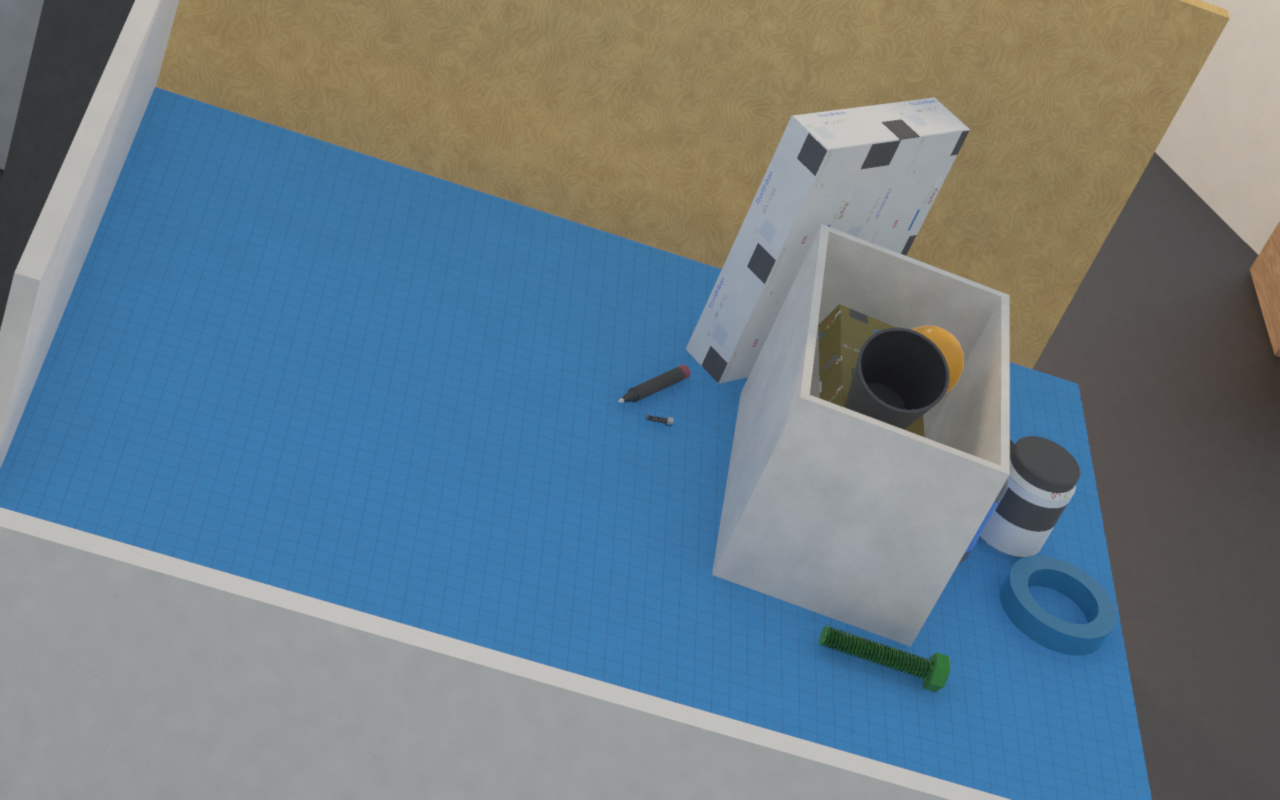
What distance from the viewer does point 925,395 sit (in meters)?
2.28

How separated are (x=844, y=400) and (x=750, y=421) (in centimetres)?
11.9

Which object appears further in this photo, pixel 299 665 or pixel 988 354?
pixel 988 354

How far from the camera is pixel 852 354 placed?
2.35m

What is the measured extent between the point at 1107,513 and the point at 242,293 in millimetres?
2150

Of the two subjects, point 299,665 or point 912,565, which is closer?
point 299,665

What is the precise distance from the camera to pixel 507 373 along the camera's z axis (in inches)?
95.08

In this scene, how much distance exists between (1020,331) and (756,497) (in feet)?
2.69

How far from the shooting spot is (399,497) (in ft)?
7.26

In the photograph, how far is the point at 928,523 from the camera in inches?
87.34

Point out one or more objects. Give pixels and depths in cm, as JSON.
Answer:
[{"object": "cup", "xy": [898, 377], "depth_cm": 230.5}, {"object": "marker", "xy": [656, 384], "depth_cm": 246.3}]

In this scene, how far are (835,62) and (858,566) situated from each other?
0.72 meters

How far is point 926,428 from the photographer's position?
251.4 centimetres

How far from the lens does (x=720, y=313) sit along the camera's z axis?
98.63 inches

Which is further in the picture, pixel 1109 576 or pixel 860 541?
pixel 1109 576

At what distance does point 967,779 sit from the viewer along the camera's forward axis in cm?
218.4

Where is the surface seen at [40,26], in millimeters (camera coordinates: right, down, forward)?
(-802, -500, 3286)

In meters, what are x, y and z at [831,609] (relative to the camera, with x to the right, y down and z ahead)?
(0.178, 0.195, 2.289)
